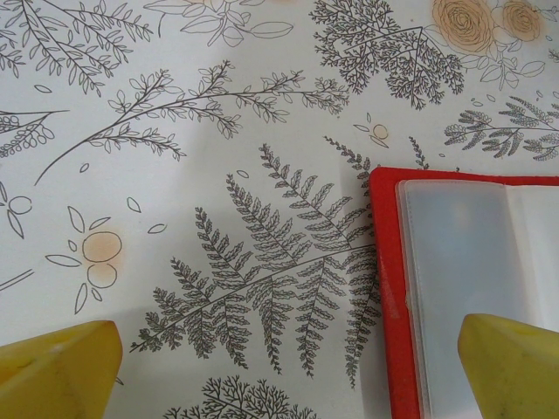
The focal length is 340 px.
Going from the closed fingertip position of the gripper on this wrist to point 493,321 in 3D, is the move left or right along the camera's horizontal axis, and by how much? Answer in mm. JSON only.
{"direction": "right", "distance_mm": 50}

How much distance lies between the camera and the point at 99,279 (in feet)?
0.387

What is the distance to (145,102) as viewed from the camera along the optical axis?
13.4 centimetres

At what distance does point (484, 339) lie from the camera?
0.083m

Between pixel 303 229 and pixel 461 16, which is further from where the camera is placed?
pixel 461 16

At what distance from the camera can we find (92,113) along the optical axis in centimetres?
12.8

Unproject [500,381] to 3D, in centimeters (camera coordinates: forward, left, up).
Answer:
(7.8, -5.0, -4.0)

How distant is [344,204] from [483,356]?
77 mm

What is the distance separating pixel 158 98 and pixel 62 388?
0.343 ft

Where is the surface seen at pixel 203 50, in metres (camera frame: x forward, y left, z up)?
(0.144, 0.033, 0.068)

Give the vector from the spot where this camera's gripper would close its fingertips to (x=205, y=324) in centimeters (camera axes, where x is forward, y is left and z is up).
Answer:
(3.0, 3.0, -0.7)

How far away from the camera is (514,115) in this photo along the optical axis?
180mm

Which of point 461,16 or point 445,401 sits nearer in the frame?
point 445,401

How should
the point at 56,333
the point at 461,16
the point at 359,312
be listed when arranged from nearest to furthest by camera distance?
the point at 56,333 → the point at 359,312 → the point at 461,16

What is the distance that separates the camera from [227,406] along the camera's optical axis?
120mm

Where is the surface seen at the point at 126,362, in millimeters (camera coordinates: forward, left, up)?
(115, 53, -52)

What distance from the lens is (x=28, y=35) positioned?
128mm

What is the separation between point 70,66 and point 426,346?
17.4 centimetres

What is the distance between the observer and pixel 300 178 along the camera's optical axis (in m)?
0.144

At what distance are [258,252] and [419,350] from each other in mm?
72

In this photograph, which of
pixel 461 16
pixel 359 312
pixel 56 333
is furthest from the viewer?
pixel 461 16

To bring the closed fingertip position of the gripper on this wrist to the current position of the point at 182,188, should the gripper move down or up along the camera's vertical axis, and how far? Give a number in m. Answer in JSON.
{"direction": "up", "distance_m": 0.043}

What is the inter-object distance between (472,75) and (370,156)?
8.1 centimetres

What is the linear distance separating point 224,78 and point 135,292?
3.65 inches

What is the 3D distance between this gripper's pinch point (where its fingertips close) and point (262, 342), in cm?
3.8

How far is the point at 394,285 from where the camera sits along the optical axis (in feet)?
0.430

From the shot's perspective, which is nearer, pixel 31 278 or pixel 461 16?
pixel 31 278
